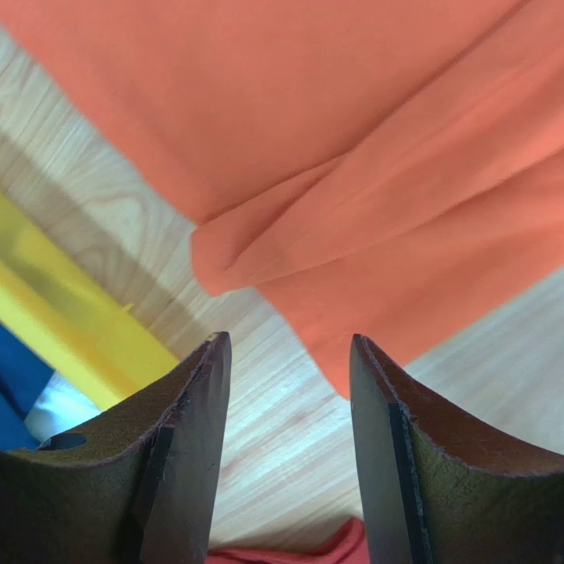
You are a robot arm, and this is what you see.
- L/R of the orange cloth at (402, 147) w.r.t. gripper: Right.
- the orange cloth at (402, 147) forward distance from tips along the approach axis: 9 centimetres.
